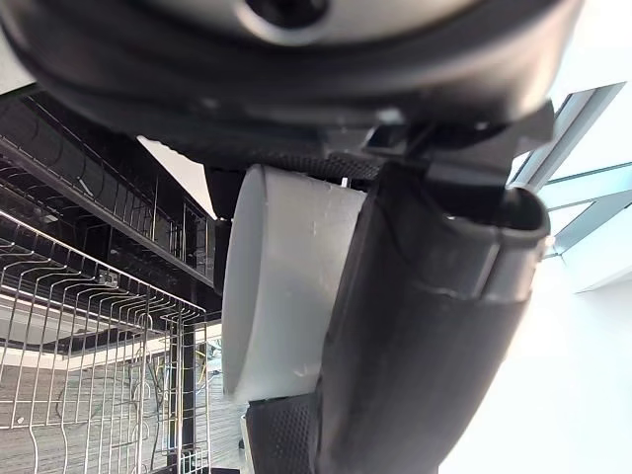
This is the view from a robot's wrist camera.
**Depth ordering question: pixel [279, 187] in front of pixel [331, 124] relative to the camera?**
nope

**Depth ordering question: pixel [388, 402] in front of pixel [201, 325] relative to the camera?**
yep

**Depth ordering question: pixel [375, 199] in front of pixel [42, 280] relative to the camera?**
yep

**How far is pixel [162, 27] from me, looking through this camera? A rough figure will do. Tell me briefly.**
39 mm.

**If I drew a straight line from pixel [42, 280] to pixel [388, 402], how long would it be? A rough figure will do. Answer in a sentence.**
The distance is about 525 mm.

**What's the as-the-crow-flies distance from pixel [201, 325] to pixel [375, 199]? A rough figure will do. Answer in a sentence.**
My estimate is 772 mm.

